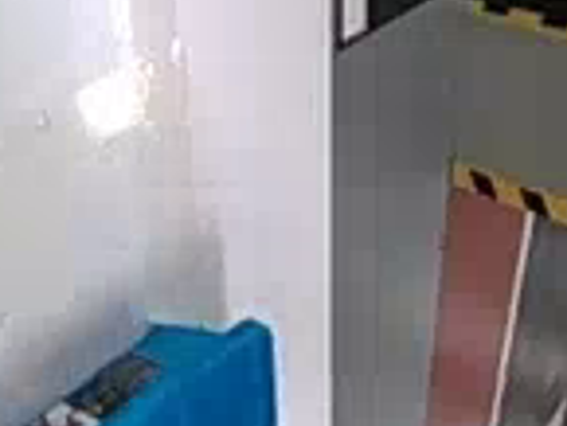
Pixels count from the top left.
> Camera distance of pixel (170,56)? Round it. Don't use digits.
Fifty-one centimetres
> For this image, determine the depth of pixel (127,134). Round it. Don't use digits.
Fifty centimetres
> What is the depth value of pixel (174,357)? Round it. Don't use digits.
Fifty-four centimetres
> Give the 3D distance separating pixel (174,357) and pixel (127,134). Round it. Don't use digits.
Fourteen centimetres
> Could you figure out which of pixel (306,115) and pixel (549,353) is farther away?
Pixel (549,353)
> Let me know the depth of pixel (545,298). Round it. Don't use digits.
Four hundred fifty-three centimetres
